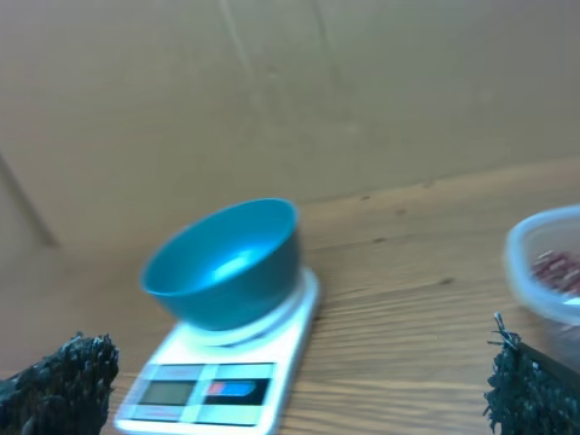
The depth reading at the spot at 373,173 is 62 cm.
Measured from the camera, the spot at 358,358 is 34 cm away.
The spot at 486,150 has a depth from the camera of 55 cm.
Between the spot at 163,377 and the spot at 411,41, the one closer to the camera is the spot at 163,377.
